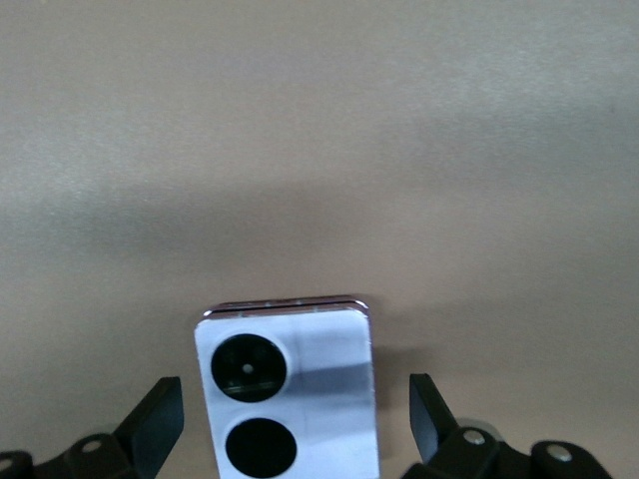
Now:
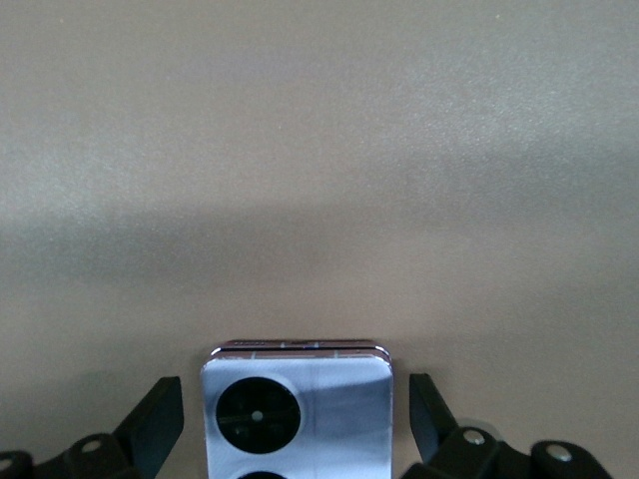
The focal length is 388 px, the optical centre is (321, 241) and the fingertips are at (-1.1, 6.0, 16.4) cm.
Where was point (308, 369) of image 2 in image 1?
[290, 324]
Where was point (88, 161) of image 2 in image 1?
[80, 138]
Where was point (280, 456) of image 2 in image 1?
[271, 403]
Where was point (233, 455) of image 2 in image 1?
[229, 405]
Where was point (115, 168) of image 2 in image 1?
[106, 143]
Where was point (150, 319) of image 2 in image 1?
[148, 284]
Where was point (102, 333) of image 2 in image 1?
[104, 298]
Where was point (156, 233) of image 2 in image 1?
[148, 203]
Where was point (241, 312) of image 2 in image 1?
[230, 276]
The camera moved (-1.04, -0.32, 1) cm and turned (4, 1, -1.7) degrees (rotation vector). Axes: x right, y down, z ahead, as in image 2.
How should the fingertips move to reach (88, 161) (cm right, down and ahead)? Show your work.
Match in image 1: (80, 138)
Lens distortion: small
Corrected for the turn = (80, 138) rotated by (-4, -1, 1.7) degrees = (77, 158)
Parallax in x = 77 - 88 = -11 px
Pixels from centre = 77 - 321 = -244 px
Depth = (focal length × move right - pixels from centre × move ahead) / parallax = (388 × (-1.04) - (-244) × 1) / (-11) = (-403.52 - (-244)) / (-11) = -159.52 / (-11) = 14.5 cm
Right of the camera = (x - centre x) × depth / focal length = (88 - 321) × 14.5 / 388 = -8.7 cm
Down from the camera = (y - centre y) × depth / focal length = (161 - 241) × 14.5 / 388 = -3.0 cm
From the fingertips = (right, down, depth) - fingertips = (-8.7, -3.0, 14.5) - (-1.1, 6.0, 16.4) = (-7.6, -9.0, -1.9) cm
Would the fingertips close on that exact spot? no
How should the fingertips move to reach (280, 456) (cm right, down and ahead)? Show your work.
Match in image 1: (271, 403)
Lens distortion: small
Corrected for the turn = (271, 403) rotated by (-4, -1, 1.7) degrees = (257, 435)
Parallax in x = 257 - 280 = -23 px
Pixels from centre = 257 - 321 = -64 px
Depth = (focal length × move right - pixels from centre × move ahead) / parallax = (388 × (-1.04) - (-64) × 1) / (-23) = (-403.52 - (-64)) / (-23) = -339.52 / (-23) = 14.8 cm
Right of the camera = (x - centre x) × depth / focal length = (280 - 321) × 14.8 / 388 = -1.6 cm
Down from the camera = (y - centre y) × depth / focal length = (456 - 241) × 14.8 / 388 = 8.2 cm
From the fingertips = (right, down, depth) - fingertips = (-1.6, 8.2, 14.8) - (-1.1, 6.0, 16.4) = (-0.5, 2.2, -1.6) cm
Would the fingertips close on that exact spot? no
